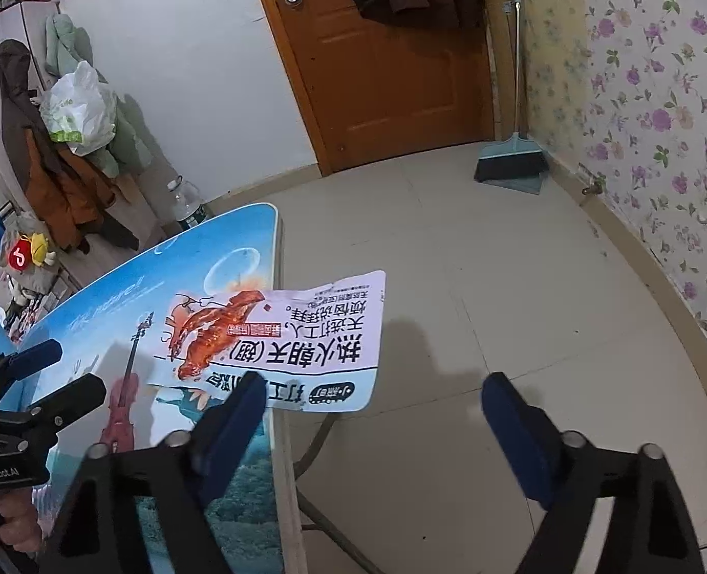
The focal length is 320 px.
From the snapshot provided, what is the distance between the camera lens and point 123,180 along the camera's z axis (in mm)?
1229

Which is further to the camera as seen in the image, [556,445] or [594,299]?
[594,299]

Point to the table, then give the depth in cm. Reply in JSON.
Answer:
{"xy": [116, 326], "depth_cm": 22.6}

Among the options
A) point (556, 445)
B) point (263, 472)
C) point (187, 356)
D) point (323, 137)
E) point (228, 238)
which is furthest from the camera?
point (323, 137)

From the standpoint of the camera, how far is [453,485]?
1.690 feet

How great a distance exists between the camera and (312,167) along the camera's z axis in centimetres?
147.8

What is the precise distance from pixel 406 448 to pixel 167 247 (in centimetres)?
58.4

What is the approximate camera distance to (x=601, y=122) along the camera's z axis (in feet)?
2.15

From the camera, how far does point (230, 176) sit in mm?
1476

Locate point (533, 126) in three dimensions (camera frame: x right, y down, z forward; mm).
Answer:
(794, -726, 1099)

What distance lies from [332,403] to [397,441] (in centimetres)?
57.8

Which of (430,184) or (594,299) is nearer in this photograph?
(594,299)

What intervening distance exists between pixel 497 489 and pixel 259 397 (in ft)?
2.00

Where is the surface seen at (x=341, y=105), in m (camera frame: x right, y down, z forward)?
(-0.067, -0.827, 1.254)

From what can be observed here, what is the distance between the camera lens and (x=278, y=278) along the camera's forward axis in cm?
20.8

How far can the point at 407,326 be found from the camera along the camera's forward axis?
80.9 centimetres

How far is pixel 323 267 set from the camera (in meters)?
1.06

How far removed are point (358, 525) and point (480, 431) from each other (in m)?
0.33
